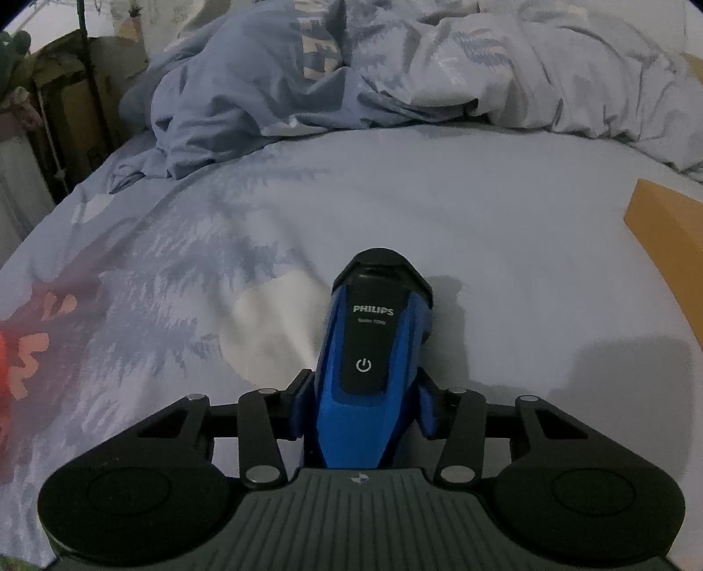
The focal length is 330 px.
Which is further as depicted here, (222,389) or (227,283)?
(227,283)

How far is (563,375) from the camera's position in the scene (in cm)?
13.8

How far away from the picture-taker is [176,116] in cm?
34.1

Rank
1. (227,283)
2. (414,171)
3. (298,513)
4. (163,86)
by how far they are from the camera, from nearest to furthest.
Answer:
1. (298,513)
2. (227,283)
3. (414,171)
4. (163,86)

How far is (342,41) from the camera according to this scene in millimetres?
398

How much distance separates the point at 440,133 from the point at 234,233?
0.287m

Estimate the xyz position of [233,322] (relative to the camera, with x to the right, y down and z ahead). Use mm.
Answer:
(-72, 12, 173)

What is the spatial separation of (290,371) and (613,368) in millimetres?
169

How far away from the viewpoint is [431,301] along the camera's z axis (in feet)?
0.513

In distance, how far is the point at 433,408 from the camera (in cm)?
10.2

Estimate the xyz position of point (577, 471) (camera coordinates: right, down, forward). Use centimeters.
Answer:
(4.6, 3.6, 5.2)

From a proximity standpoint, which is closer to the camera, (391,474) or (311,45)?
(391,474)

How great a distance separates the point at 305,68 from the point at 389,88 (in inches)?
4.73

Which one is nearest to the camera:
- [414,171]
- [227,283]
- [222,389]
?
[222,389]

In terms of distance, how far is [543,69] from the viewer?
1.217 feet

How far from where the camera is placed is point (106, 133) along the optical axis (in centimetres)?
68.2

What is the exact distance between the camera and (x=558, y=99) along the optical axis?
0.385 m

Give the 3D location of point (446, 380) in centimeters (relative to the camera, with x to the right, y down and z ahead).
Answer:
(3.8, 3.6, 14.4)

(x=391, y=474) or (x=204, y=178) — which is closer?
(x=391, y=474)

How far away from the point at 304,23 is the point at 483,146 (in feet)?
1.052

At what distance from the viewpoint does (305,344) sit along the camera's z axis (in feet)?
0.526

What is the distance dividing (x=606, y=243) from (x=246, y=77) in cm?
42.9

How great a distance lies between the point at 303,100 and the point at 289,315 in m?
0.329
